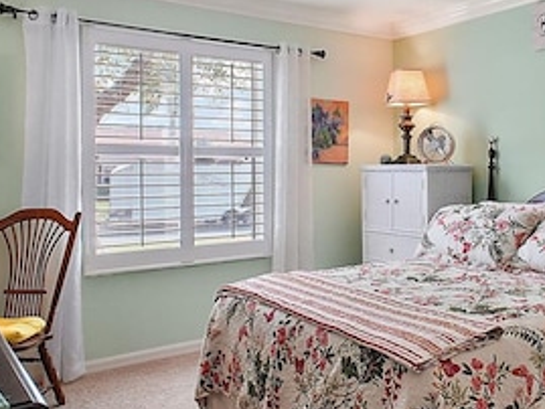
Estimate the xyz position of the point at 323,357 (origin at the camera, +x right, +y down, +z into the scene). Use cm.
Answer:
(20, 55, 222)

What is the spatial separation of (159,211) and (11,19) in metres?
1.46

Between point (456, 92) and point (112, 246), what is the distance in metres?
2.71

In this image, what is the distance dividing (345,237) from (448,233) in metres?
1.47

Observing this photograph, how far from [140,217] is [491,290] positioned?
8.14ft

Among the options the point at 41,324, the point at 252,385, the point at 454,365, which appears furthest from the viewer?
the point at 41,324

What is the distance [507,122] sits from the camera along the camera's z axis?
4.09 metres

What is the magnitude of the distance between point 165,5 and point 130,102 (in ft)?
2.35

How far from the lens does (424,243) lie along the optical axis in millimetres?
3807

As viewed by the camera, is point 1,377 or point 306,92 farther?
point 306,92

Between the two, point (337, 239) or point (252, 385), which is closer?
point (252, 385)

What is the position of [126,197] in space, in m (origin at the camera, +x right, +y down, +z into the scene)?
(-0.92, -0.06, 4.24)

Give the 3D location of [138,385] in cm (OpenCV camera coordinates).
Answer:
(-75, 106, 387)

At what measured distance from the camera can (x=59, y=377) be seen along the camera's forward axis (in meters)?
3.97

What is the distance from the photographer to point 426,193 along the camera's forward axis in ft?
13.6

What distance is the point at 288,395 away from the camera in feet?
7.83

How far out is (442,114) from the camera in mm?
4669

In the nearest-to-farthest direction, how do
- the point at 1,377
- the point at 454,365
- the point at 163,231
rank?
the point at 1,377, the point at 454,365, the point at 163,231

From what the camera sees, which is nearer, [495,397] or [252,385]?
[495,397]

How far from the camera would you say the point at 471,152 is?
4.42 metres

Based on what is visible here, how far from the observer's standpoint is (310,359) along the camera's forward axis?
228 cm

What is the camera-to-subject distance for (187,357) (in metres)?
4.39

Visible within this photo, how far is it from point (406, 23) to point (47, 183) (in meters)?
2.96
